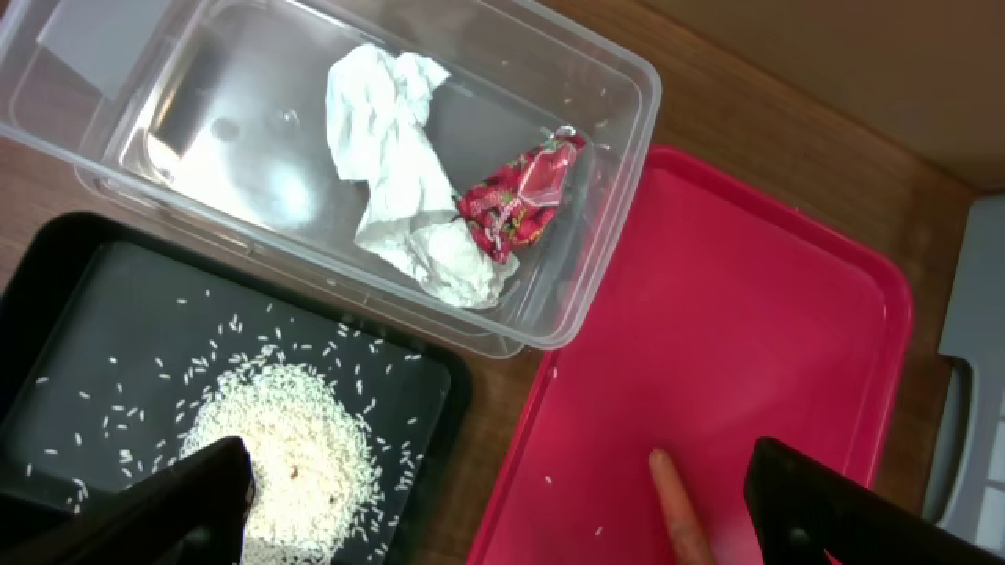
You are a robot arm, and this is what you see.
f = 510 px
| the red tray near (x=738, y=346) z-depth | 41.5cm |
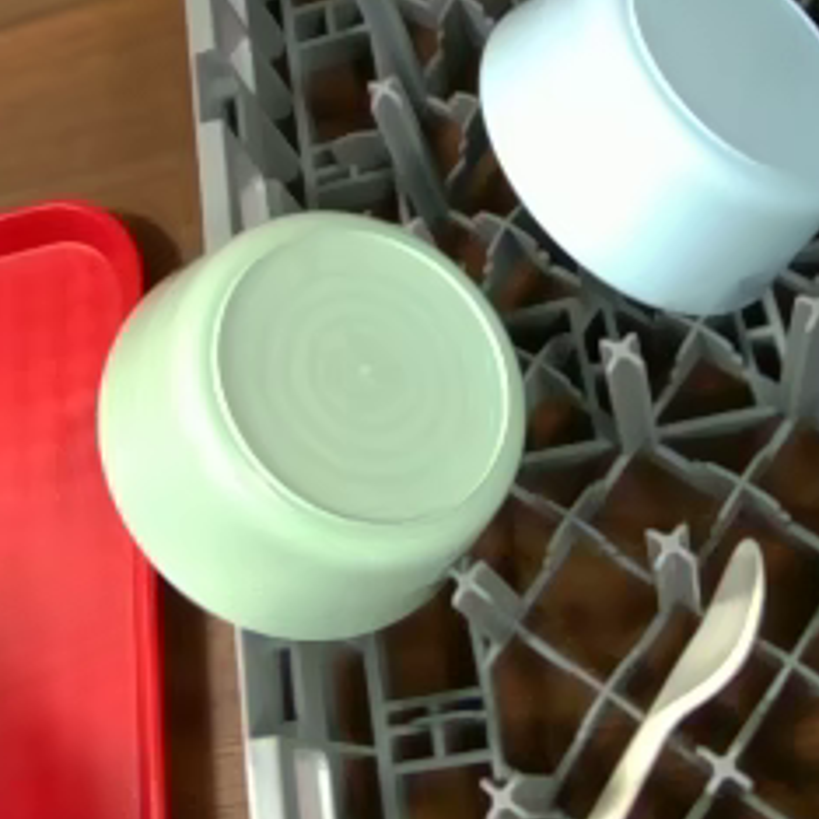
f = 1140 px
| the pale green bowl near (x=313, y=400) z-depth | 28.1cm |
